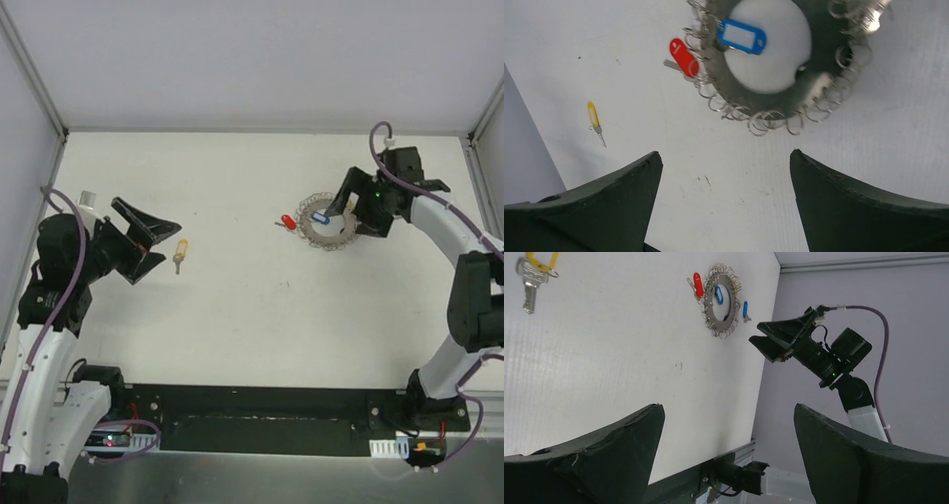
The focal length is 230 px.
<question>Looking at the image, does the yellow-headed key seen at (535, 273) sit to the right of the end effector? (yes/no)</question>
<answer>no</answer>
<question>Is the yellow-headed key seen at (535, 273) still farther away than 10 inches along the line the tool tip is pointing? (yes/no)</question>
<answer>no</answer>
